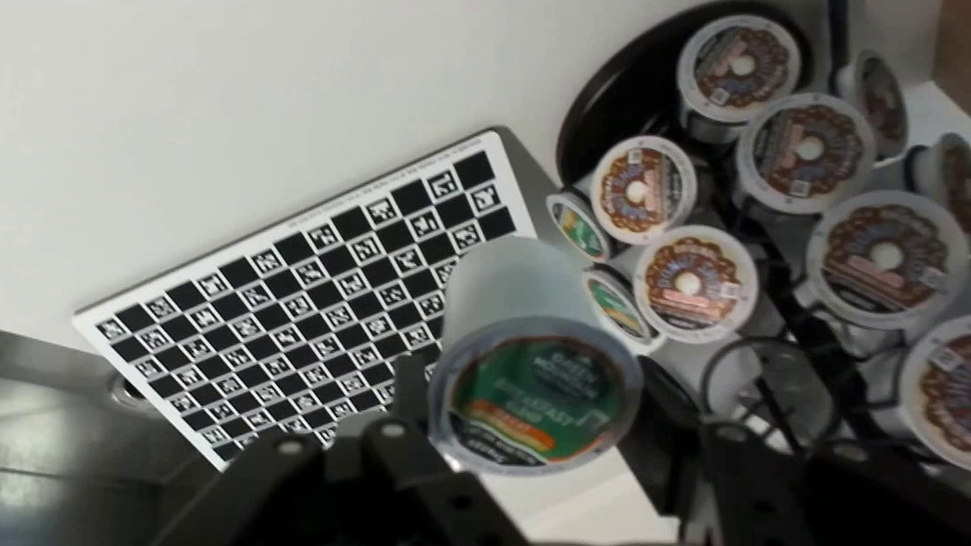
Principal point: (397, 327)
**Identify the coffee pod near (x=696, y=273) and give its position relative to the camera as x, y, z in inches, using the axes x right, y down, z forward.**
[4.9, -0.9, 10.9]

